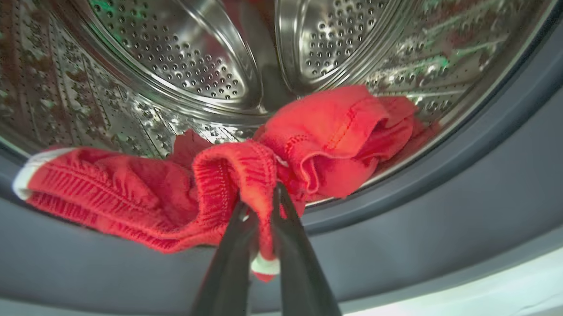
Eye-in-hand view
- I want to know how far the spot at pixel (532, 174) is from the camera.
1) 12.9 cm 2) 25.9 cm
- 1) 12.9 cm
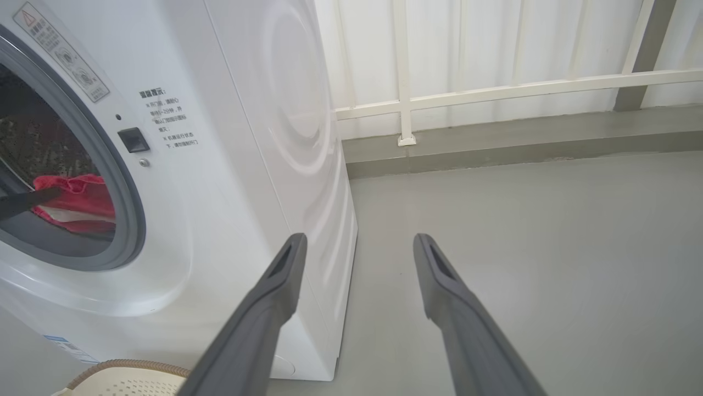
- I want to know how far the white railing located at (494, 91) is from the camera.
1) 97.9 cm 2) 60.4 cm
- 1) 97.9 cm
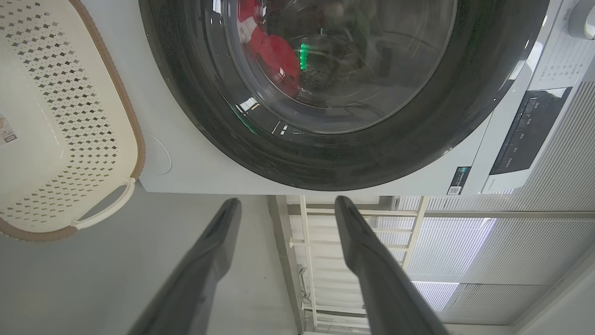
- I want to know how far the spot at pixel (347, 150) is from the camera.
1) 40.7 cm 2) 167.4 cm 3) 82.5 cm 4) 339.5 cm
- 1) 40.7 cm
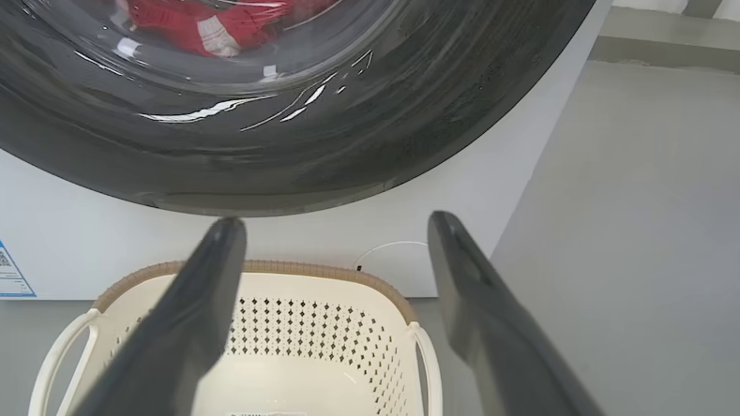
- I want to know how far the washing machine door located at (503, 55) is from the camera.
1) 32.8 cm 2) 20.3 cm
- 1) 32.8 cm
